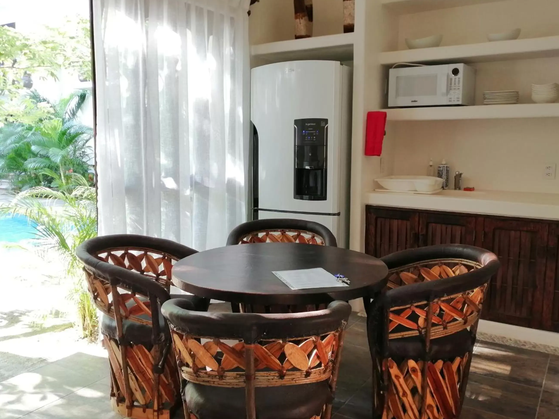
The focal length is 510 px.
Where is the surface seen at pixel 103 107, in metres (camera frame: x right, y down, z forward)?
(-0.97, -0.56, 2.77)

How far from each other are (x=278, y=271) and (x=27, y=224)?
242cm

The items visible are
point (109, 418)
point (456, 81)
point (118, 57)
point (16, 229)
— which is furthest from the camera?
point (16, 229)

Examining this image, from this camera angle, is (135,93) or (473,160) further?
(473,160)

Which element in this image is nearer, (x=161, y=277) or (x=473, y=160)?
(x=161, y=277)

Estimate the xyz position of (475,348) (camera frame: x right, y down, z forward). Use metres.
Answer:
(1.20, 0.85, 3.17)

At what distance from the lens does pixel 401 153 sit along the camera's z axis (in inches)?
164

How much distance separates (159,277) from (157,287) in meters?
0.61

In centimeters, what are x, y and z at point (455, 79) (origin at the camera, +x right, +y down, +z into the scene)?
(118, -88, 348)

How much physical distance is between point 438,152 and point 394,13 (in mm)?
1132

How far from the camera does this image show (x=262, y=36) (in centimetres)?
406

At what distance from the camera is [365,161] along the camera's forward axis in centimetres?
365

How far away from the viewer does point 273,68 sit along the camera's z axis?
144 inches

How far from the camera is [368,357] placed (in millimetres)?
2974

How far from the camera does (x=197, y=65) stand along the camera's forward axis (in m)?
3.40

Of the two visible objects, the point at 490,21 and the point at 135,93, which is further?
the point at 490,21

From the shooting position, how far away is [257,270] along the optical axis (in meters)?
2.08

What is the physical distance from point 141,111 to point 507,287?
99.1 inches

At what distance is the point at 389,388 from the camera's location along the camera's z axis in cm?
211

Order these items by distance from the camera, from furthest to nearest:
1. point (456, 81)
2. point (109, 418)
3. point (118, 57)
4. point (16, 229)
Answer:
point (16, 229), point (456, 81), point (118, 57), point (109, 418)

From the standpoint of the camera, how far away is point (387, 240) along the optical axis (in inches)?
144

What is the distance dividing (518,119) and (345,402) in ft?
8.04

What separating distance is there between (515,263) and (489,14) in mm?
1837
